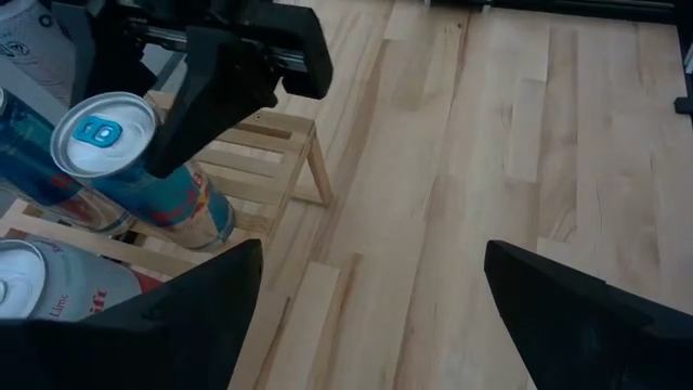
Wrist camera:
<question>With respect to the image's vertical axis, is the white canned beverage seen at (x=61, y=283) displaced down or up from the can seen at (x=106, y=128)?</question>
<answer>Down.</answer>
<question>Quick one: left or right to back the gripper off from the can seen at (x=106, y=128)?</question>
<answer>Right.</answer>
<question>gripper moves left: farther from the white canned beverage seen at (x=61, y=283)? (yes/no)</question>
<answer>No.</answer>
